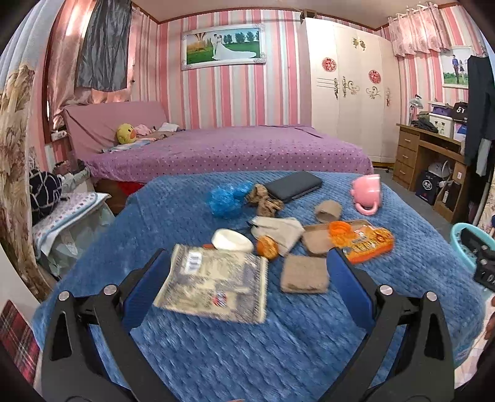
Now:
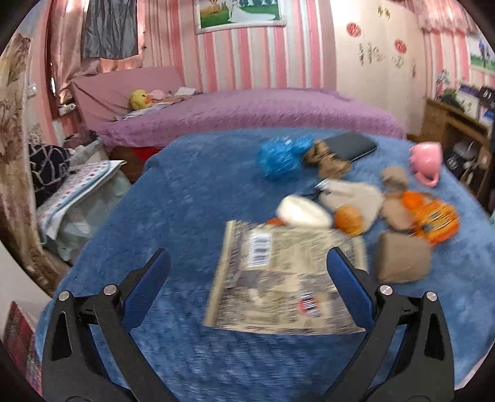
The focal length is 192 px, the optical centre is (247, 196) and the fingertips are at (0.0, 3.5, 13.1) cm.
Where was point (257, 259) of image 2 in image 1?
[190, 268]
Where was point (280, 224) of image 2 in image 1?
[213, 248]
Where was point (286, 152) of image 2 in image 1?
[228, 196]
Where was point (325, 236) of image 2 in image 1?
[240, 256]
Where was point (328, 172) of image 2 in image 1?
[263, 210]
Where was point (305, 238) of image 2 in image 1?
[224, 257]
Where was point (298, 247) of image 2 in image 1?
[216, 262]
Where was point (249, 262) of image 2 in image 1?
[185, 270]
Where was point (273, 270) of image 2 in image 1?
[198, 275]
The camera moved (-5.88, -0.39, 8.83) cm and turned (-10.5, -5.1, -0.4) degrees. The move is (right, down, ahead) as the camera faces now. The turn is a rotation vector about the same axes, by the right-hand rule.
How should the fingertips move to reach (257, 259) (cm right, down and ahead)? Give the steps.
Same point in image 1: (190, 268)
Lens distortion: too large to triangulate
Depth ≈ 14.9 cm
Right of the camera ≈ 0.8 cm
Down from the camera ≈ 5.1 cm
Offset = (right, down, depth) − fingertips = (0.8, 5.1, 14.9) − (0.0, 3.5, 13.1) = (0.8, 1.6, 1.8) cm
If I closed now, would that point be between the fingertips? no
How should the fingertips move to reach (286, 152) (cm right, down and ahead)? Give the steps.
Same point in image 1: (228, 196)
Lens distortion: small
Corrected for the turn = (228, 196) rotated by (10.5, 5.1, 0.4) degrees = (245, 160)
Parallax in x = 245 − 286 = -41 px
Pixels from centre = 245 − 247 = -2 px
Depth = (focal length × move right − pixels from centre × move ahead) ÷ parallax = (192 × (-5.88) − (-2) × 8.83) ÷ (-41) = (-1128.96 − (-17.66)) ÷ (-41) = -1111.3 ÷ (-41) = 27.1 cm
Right of the camera ≈ 5.7 cm
Down from the camera ≈ -6.5 cm
Offset = (right, down, depth) − fingertips = (5.7, -6.5, 27.1) − (0.0, 3.5, 13.1) = (5.7, -10.0, 14.0) cm
If I closed now, would that point be between the fingertips? no
